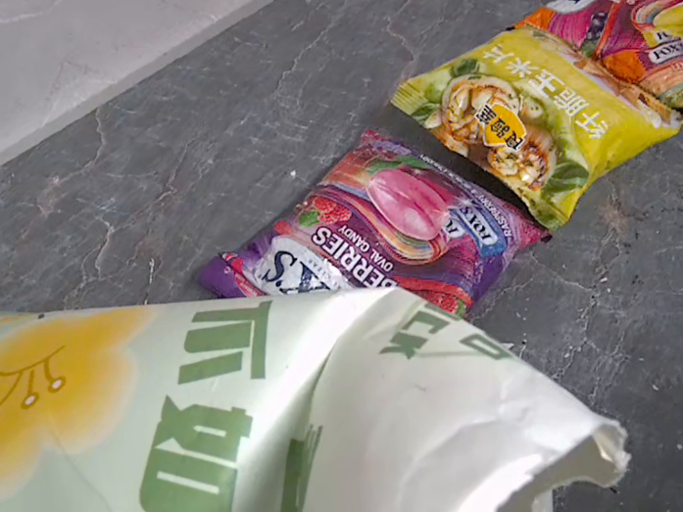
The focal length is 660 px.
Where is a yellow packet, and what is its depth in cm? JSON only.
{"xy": [524, 105], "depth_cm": 38.9}
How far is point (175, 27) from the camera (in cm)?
54.7
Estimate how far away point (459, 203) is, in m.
0.365
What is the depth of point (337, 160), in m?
0.444
